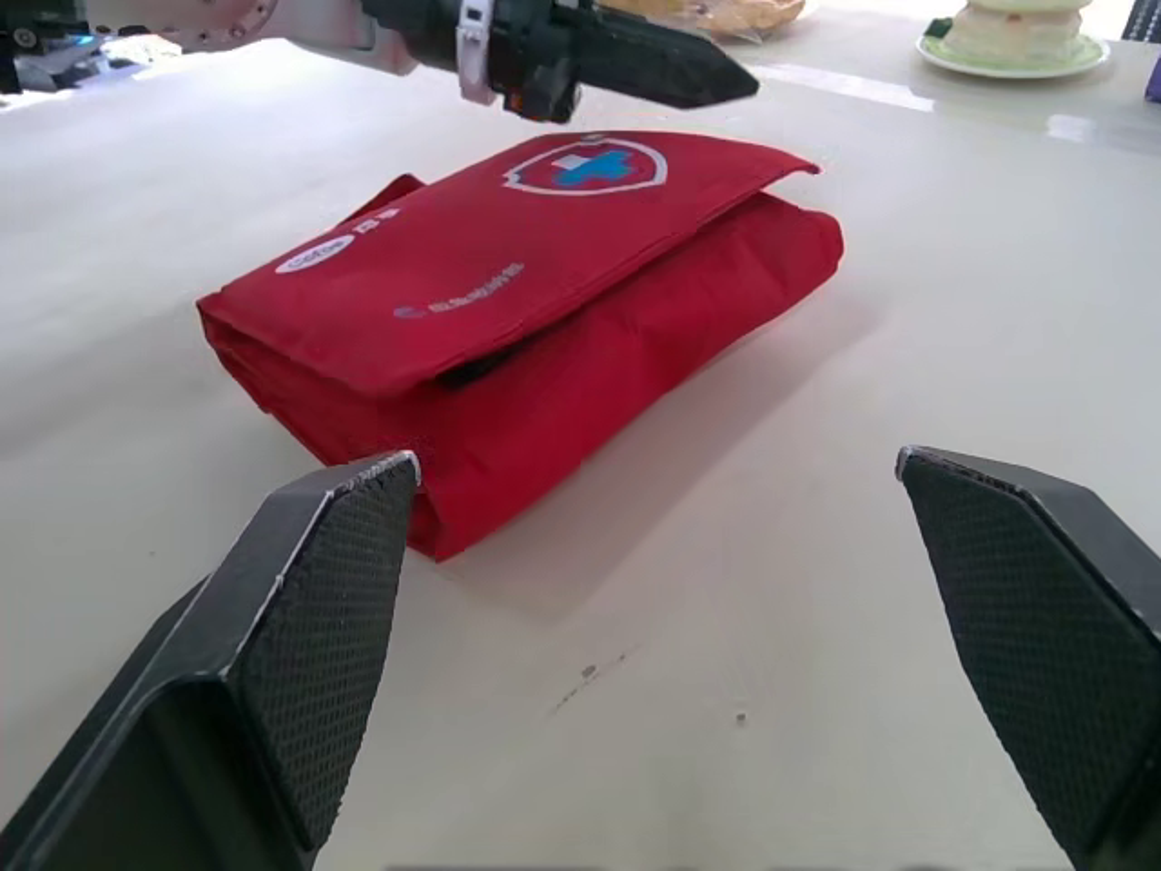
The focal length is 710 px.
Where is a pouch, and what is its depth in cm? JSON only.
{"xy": [528, 273], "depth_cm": 21.5}
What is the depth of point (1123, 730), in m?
0.06
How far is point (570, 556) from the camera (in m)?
0.20
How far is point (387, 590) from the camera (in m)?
0.09
